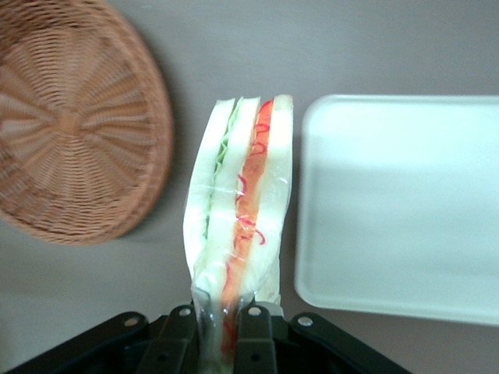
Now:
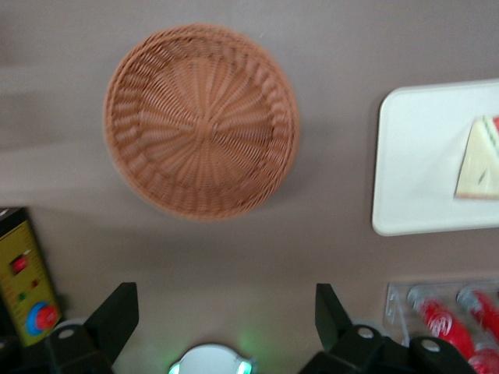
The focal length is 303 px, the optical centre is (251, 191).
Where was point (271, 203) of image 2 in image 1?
[160, 236]
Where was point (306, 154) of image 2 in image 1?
hidden
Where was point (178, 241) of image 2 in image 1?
[49, 266]
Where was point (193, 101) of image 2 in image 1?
[55, 87]
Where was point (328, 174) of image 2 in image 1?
hidden
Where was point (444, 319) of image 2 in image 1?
out of view
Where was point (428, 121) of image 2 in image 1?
[380, 149]
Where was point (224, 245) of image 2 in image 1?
[102, 282]
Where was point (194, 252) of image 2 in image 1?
[67, 284]
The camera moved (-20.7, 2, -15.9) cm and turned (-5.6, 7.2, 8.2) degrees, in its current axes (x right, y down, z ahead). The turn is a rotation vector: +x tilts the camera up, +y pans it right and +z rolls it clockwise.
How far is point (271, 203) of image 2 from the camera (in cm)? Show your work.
Match in image 1: (160, 236)
Lens distortion: small
Corrected for the turn = (160, 236) rotated by (5.6, -7.2, -8.2) degrees = (124, 223)
Disparity in x = 124 - 271 = -147 px
Pixels from centre = 124 - 251 = -127 px
Depth = (focal length · move right - pixels from centre · move ahead) / disparity = (303 · (-20.7) - (-127) · (-15.9)) / (-147) = (-6272.1 - 2019.3) / (-147) = -8291.4 / (-147) = 56.4 cm
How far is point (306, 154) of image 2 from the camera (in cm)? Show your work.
Match in image 1: hidden, so can't triangulate
Depth by eye ≈ 52.9 cm
